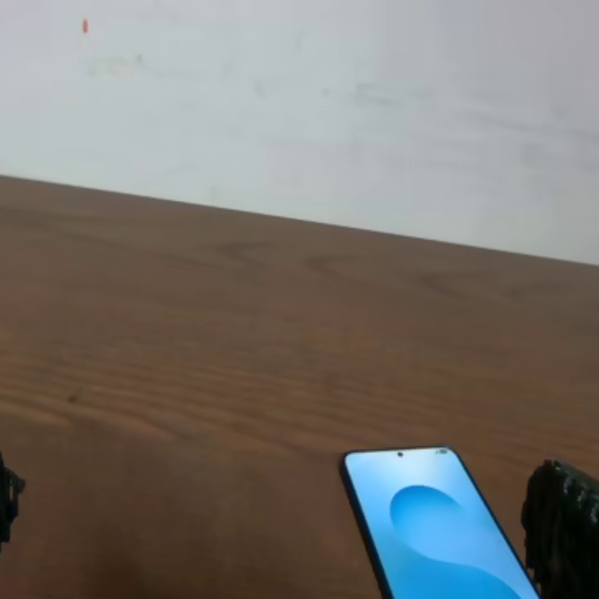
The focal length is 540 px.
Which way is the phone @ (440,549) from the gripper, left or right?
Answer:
Right for the phone @ (440,549).
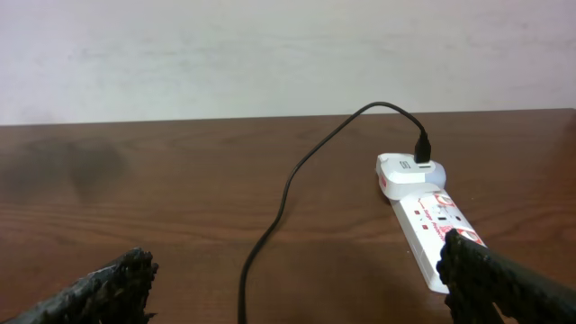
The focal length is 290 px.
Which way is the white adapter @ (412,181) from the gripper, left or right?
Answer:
Right for the white adapter @ (412,181).
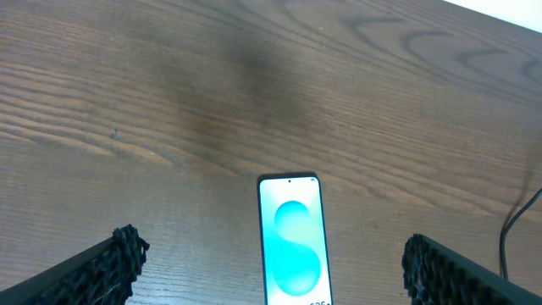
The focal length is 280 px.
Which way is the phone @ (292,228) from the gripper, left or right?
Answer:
Right for the phone @ (292,228).
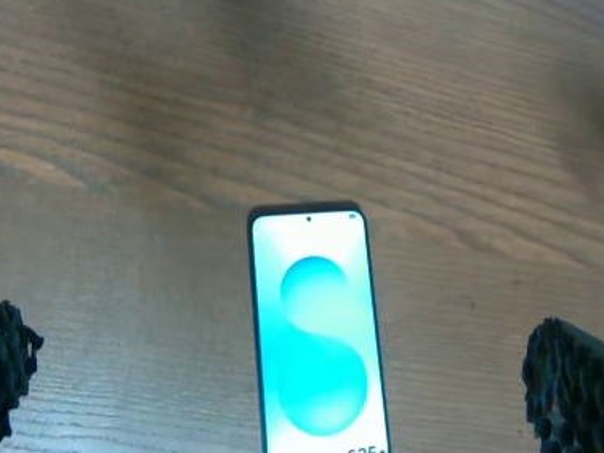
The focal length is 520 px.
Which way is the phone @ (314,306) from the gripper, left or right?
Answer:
Right for the phone @ (314,306).
